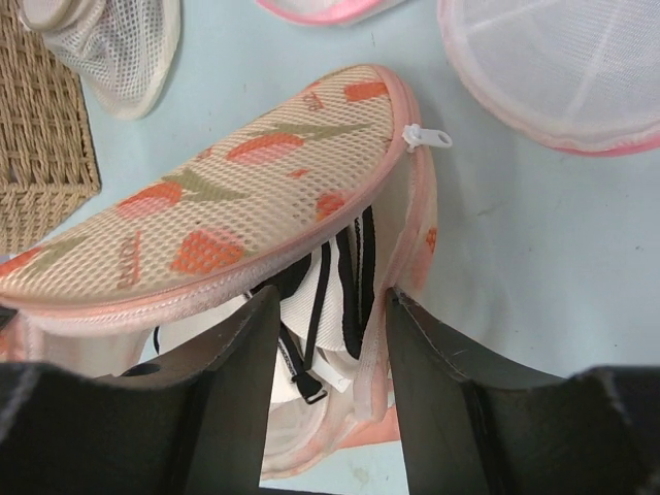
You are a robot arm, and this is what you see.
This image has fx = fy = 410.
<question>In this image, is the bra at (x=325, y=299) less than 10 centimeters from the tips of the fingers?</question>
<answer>yes</answer>
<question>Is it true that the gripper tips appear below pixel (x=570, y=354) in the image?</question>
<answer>No.</answer>
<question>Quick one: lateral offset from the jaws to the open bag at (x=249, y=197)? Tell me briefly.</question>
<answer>Maybe 3 centimeters to the left.</answer>
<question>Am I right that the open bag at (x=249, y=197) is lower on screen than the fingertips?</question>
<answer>No.</answer>
